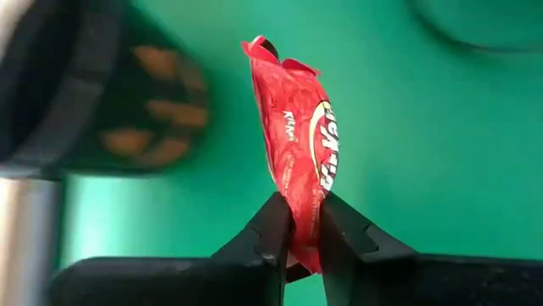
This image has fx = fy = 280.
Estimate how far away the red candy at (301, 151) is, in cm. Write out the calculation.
True span ≈ 2.4 cm
Endpoints: (267, 159), (337, 143)
Span in pixels = sqrt((337 - 267)^2 + (159 - 143)^2) = 72 px
Distance from the camera = focal length * true span / span in pixels = 280 * 2.4 / 72 = 9.3 cm
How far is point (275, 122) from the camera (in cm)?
9.1
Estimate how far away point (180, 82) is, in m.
0.236
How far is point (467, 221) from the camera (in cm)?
17.8
